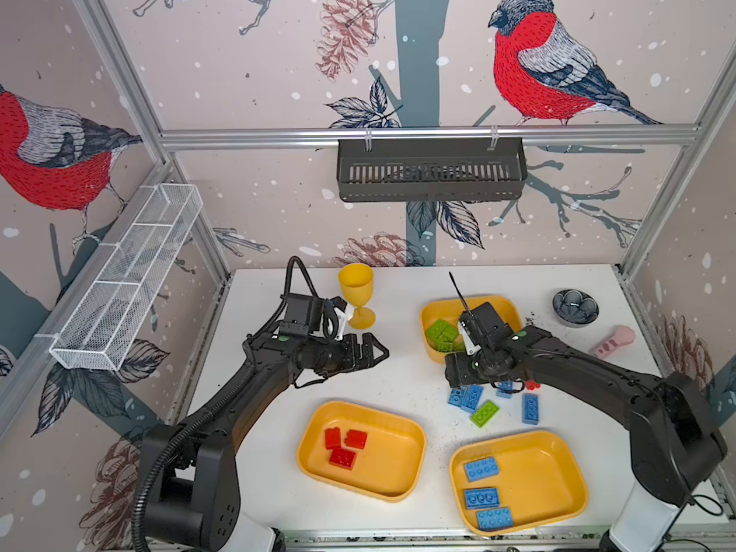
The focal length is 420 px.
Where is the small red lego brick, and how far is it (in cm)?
(332, 436), 91.0 cm
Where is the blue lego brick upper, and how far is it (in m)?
(489, 496), 0.814 m
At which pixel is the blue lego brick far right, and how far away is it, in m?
(530, 401), 0.946 m
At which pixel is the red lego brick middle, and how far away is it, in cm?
(355, 439), 90.2 cm
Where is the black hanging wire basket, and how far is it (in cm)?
(367, 172), 97.2 cm
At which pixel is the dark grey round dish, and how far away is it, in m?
(572, 306), 1.131 m
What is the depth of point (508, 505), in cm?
82.1
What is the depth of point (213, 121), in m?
0.956
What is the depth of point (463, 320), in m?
0.757
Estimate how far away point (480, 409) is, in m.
0.954
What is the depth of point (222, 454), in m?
0.437
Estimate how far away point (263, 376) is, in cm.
56.8
